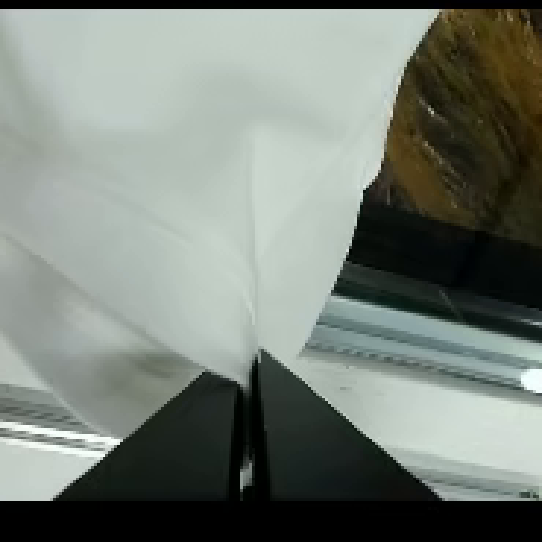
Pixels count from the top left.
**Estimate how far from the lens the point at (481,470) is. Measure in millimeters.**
502 millimeters.

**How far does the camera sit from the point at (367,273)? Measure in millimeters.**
415 millimeters.

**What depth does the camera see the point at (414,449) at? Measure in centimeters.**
48.6 centimeters.

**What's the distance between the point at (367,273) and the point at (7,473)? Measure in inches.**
10.9 inches.

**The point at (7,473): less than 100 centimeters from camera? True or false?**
True.

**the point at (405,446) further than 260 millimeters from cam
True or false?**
True.

